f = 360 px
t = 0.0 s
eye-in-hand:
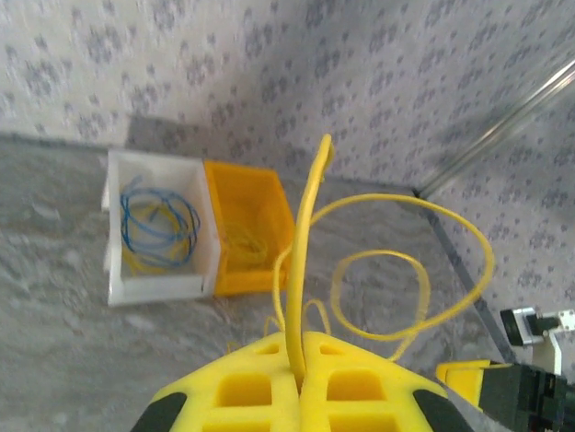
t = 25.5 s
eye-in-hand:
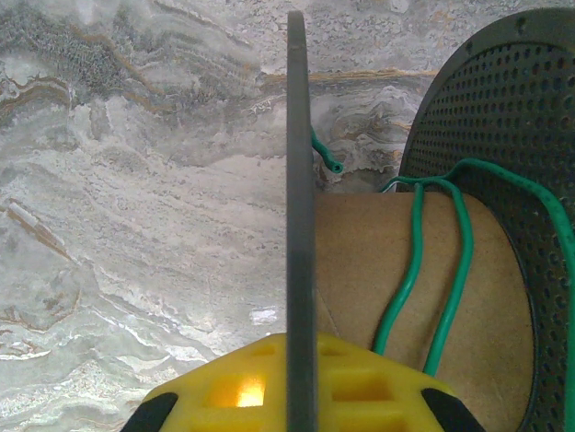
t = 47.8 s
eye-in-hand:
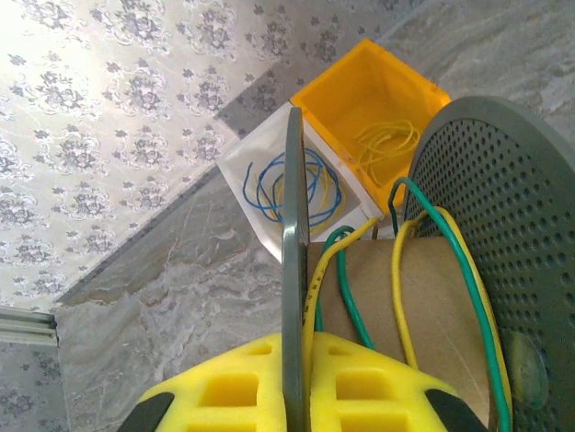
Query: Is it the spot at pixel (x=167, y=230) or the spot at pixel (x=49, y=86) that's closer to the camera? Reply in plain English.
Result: The spot at pixel (x=49, y=86) is closest.
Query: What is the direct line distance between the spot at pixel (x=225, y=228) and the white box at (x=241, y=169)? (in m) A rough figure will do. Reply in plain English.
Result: My estimate is 0.10 meters.
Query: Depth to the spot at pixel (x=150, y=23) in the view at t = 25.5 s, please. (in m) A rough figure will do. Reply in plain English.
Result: That's 0.21 meters.
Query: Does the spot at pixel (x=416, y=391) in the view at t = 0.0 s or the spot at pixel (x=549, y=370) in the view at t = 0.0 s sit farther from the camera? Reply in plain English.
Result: I think the spot at pixel (x=549, y=370) in the view at t = 0.0 s.
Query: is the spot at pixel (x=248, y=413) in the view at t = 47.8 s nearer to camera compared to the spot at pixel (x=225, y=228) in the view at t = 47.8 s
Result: Yes
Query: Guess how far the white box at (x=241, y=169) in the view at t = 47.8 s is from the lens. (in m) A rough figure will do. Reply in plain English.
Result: That's 0.46 meters.
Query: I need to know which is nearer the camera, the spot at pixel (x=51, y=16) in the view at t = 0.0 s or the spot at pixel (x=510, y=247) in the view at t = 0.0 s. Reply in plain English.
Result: That would be the spot at pixel (x=51, y=16) in the view at t = 0.0 s.
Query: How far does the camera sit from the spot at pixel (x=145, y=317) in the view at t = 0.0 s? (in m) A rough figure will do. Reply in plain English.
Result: It's about 0.43 meters away.
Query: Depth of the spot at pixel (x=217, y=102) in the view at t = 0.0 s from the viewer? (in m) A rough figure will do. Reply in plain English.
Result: It's 0.54 meters away.
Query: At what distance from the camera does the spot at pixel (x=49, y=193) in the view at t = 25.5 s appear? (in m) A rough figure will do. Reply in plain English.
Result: It's 0.23 meters away.
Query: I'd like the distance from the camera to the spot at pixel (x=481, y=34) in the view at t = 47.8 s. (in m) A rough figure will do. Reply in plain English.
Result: 0.46 meters, roughly.
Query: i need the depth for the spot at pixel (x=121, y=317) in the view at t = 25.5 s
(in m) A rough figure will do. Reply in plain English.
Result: The camera is 0.25 meters from the spot at pixel (x=121, y=317) in the view at t = 25.5 s.
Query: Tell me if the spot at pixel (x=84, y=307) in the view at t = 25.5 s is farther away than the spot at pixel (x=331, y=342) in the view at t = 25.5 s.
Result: Yes
